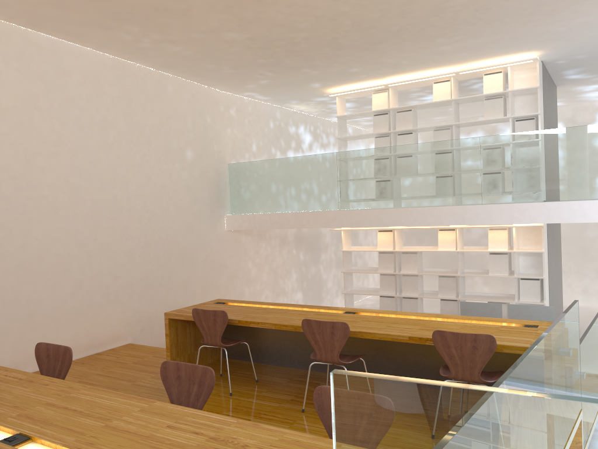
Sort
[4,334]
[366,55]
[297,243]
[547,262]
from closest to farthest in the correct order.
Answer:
[4,334] < [366,55] < [547,262] < [297,243]

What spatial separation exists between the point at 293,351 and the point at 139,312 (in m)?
2.35

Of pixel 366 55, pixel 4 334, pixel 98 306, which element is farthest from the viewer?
pixel 366 55

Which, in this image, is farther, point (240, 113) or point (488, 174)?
point (240, 113)

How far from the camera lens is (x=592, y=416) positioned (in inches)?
33.6

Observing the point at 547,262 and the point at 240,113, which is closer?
the point at 547,262

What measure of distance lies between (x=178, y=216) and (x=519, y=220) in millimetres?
4176

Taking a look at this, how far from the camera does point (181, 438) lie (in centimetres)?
204

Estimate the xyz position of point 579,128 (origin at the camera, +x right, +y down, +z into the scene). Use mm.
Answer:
(2876, -981, 5318)

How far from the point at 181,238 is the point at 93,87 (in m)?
2.18

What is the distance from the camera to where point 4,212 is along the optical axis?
4.92 m

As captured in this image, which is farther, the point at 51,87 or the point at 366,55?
the point at 366,55

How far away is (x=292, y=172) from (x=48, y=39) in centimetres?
331

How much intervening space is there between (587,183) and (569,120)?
5.43 metres

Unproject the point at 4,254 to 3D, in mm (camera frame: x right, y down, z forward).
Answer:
(-2795, 280, 4914)

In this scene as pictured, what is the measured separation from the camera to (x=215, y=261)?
7484 mm

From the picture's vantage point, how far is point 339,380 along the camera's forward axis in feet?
3.48

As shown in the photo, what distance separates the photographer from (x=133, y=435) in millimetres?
2097

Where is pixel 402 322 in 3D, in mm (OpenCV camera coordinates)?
(780, 741, 3921)

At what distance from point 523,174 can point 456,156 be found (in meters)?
0.75

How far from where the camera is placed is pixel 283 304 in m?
4.87

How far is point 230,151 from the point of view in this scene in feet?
25.7

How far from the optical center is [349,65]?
6.58m
